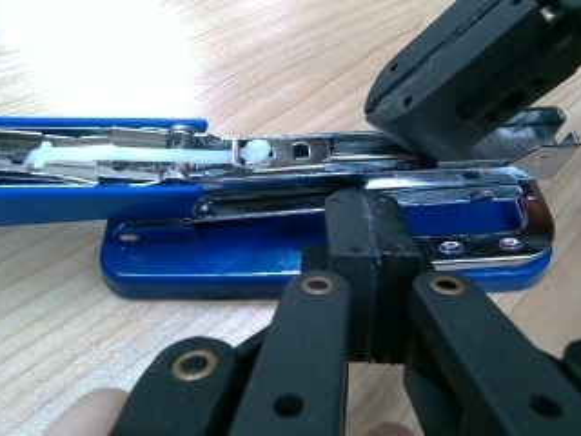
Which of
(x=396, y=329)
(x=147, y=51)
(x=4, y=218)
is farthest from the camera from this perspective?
(x=147, y=51)

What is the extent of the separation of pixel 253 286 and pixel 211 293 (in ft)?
0.039

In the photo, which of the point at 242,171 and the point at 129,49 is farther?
the point at 129,49

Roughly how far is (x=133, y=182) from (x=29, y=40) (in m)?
0.131

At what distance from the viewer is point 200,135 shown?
0.105 m

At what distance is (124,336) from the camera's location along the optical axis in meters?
0.107

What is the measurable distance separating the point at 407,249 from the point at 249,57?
144 mm

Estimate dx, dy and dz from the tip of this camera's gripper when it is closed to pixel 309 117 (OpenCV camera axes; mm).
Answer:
(-10, -47, 45)

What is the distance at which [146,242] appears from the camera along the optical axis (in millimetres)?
110

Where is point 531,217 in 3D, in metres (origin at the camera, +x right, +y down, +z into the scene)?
(0.071, 0.000, 0.111)

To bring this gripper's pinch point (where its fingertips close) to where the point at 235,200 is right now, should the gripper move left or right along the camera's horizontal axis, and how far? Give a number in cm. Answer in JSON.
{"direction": "left", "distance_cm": 3.2}

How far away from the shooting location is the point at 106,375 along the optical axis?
101mm

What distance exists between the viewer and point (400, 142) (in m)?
0.094

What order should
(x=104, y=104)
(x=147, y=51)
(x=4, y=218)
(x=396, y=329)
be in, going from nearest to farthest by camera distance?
1. (x=396, y=329)
2. (x=4, y=218)
3. (x=104, y=104)
4. (x=147, y=51)

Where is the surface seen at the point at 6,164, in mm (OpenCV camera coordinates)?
(-67, -13, 97)

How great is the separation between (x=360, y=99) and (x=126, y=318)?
0.394 ft

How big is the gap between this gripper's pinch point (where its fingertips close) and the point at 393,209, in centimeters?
3.5

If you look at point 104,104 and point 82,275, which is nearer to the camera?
point 82,275

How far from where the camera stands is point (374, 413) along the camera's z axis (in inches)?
3.78

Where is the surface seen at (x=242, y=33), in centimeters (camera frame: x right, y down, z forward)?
(-2.3, -8.7, 18.7)

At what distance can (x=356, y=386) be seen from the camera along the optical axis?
100 mm

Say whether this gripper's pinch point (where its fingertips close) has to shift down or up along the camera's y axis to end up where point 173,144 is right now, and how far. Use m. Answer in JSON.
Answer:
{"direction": "up", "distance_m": 0.025}

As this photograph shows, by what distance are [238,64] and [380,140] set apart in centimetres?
10.1

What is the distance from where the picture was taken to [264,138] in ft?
0.338

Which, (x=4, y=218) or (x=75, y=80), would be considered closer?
(x=4, y=218)

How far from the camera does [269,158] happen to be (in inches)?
3.96

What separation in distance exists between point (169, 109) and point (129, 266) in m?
0.074
